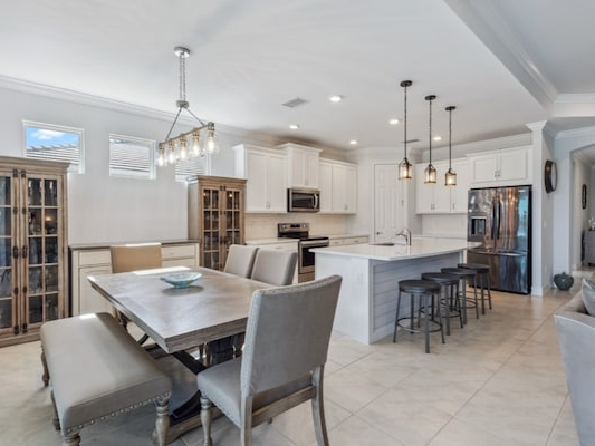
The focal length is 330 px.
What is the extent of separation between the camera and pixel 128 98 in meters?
4.02

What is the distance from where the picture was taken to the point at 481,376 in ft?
8.51

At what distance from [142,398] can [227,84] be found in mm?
3023

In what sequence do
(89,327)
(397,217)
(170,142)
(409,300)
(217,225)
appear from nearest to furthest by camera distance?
(89,327)
(170,142)
(409,300)
(217,225)
(397,217)

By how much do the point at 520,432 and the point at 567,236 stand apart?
486cm

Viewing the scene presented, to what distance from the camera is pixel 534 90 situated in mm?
3750

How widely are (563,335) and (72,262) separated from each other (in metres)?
4.22

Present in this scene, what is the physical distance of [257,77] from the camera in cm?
339

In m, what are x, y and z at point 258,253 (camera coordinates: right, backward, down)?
(-0.35, -3.04, 0.28)

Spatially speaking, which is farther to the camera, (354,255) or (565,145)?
(565,145)

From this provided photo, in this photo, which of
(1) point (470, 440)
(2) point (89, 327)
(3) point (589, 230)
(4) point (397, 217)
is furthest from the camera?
(3) point (589, 230)

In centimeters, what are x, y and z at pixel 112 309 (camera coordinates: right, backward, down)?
(-211, -388, 99)

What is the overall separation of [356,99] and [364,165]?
2966 mm

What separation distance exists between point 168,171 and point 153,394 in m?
3.56

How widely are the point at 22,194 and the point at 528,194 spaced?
6458 mm

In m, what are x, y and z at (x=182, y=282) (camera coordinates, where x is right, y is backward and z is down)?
(-0.81, -2.38, 0.42)

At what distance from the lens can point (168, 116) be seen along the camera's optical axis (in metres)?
4.60

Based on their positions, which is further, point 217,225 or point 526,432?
point 217,225

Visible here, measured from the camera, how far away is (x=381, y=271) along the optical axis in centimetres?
343

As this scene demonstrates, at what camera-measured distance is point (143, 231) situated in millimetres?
4438

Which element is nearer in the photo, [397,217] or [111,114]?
[111,114]

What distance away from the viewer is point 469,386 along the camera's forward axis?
2447 millimetres

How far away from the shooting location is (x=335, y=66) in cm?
310
